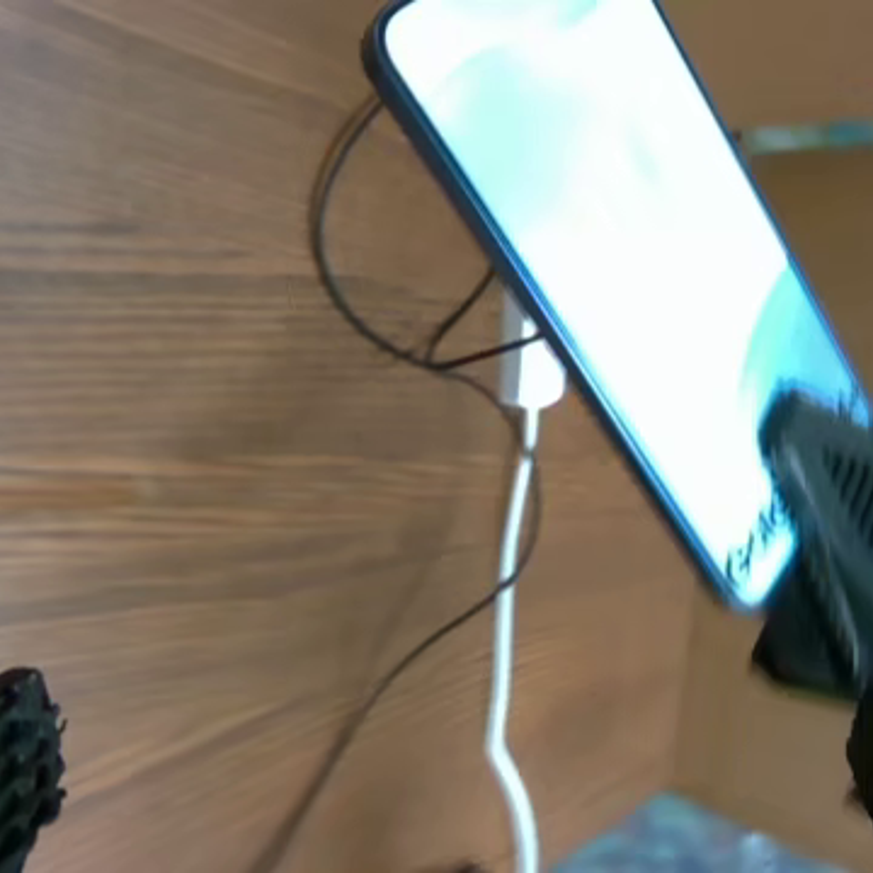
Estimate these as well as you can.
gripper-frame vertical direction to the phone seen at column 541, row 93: Up.
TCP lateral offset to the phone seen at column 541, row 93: 2.1 cm to the right.
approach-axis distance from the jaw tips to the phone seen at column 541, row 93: 10.6 cm.
